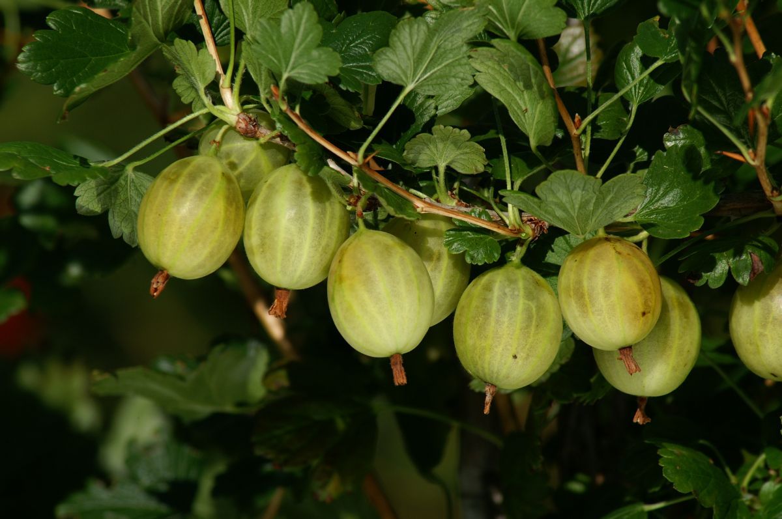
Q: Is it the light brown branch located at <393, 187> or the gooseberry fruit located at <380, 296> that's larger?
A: The light brown branch.
